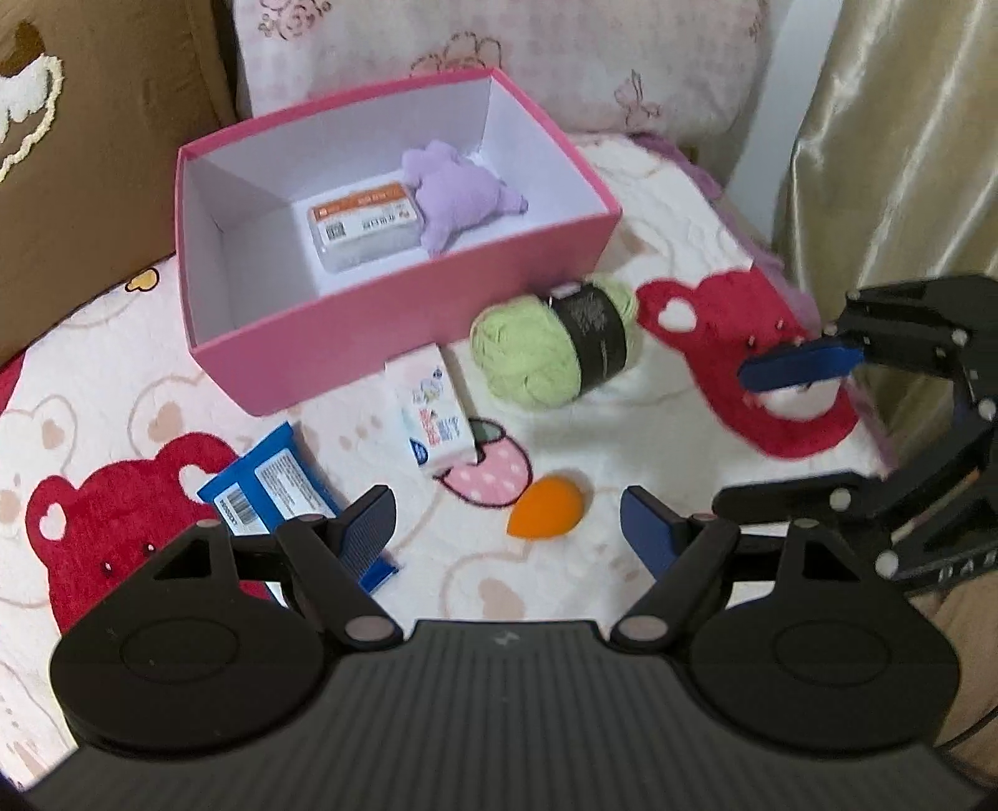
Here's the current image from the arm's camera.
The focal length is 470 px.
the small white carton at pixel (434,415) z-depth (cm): 31.0
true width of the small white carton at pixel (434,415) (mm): 42
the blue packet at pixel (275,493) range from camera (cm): 27.2
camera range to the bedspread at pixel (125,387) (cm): 29.0
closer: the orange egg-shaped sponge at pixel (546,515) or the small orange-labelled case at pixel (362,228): orange egg-shaped sponge
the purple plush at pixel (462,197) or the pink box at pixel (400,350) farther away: purple plush
